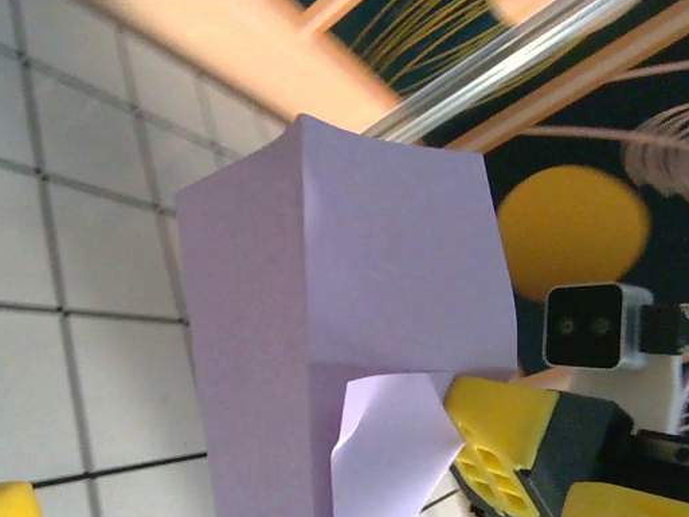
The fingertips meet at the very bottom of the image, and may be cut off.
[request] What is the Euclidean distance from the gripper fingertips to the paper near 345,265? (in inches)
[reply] 5.0 inches, roughly.
